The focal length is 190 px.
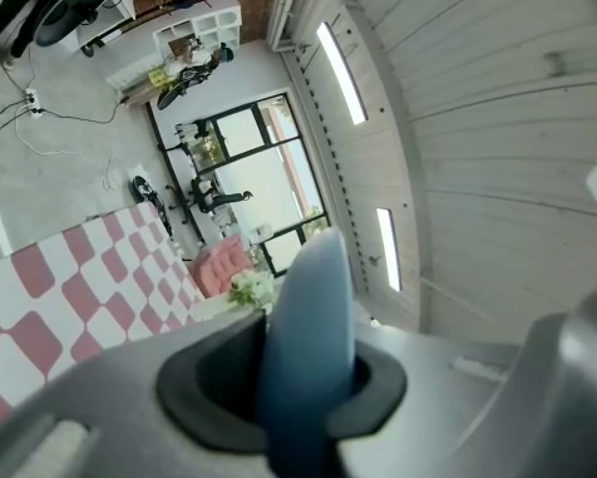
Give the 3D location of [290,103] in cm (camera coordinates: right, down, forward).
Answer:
(-9.3, -265.1, 318.2)

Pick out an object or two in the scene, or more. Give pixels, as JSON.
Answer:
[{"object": "plate", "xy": [309, 334]}]

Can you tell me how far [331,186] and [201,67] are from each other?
9.691 ft

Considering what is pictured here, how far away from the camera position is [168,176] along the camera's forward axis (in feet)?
8.567

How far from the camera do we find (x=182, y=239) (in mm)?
2461

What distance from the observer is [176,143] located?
8.593ft

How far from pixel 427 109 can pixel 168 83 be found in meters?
3.111

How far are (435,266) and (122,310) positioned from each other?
295.3 centimetres

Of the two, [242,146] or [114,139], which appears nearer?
[114,139]

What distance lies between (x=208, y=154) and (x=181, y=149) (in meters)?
0.531

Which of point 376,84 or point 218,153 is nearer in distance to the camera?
point 376,84

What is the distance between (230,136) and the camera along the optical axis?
309.8 centimetres

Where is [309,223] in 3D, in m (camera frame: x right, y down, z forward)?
(0.233, -0.320, 4.065)

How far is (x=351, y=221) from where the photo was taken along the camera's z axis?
13.099ft

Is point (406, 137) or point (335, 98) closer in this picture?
point (406, 137)

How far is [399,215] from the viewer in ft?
8.406

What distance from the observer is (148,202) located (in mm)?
590

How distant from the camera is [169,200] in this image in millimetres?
2420
